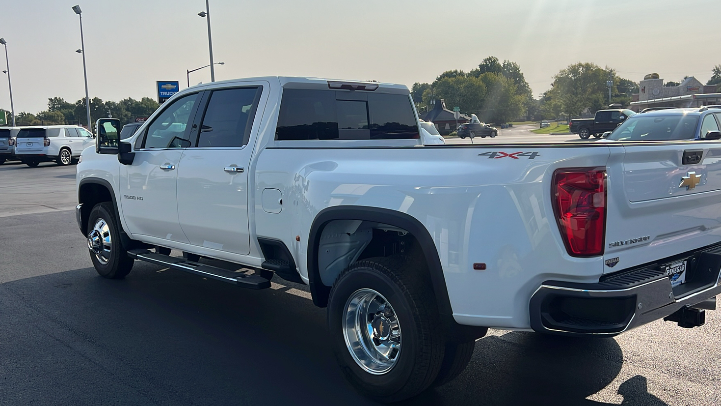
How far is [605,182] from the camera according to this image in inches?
118

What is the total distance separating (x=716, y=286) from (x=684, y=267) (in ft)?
0.81

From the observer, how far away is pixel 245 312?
5.72m

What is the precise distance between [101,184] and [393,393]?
441 cm

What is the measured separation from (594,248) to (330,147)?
2.11 metres

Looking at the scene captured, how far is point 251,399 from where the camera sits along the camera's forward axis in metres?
3.85

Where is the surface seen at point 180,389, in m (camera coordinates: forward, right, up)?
(4.01, -1.18, -1.21)

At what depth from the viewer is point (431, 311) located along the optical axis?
3.49 metres

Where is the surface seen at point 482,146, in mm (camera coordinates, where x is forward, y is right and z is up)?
(3302, 656, 306)

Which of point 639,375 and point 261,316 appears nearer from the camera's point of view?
point 639,375

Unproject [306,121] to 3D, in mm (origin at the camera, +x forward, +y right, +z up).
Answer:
(5196, -461, 692)

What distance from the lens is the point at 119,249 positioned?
6738 millimetres

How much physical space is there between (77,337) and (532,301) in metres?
3.77

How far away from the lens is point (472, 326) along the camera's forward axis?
3.43m

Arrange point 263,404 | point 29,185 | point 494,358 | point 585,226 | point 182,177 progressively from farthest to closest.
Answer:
1. point 29,185
2. point 182,177
3. point 494,358
4. point 263,404
5. point 585,226

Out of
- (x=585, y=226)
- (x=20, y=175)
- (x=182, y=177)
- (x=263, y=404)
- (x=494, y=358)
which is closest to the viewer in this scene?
(x=585, y=226)

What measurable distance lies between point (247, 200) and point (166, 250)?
2216 mm

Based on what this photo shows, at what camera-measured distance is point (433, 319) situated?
11.4 feet

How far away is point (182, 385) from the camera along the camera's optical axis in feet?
13.3

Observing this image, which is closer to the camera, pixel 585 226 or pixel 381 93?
pixel 585 226

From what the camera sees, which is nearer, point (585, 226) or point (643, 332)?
point (585, 226)

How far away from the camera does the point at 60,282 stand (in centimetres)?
687

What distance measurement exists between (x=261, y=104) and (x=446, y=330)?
8.25 feet
